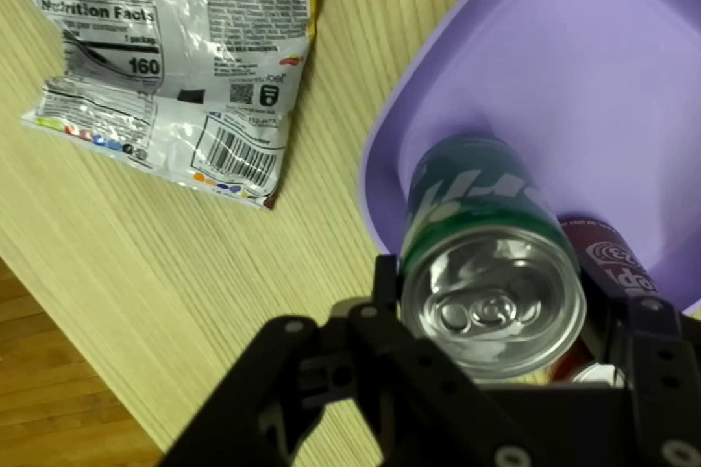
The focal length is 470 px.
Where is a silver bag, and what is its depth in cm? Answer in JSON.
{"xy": [170, 98], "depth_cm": 20.6}
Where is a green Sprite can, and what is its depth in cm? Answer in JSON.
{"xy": [474, 195], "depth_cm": 15.2}
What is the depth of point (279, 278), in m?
0.294
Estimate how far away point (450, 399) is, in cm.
8.1
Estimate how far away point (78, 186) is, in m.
0.281
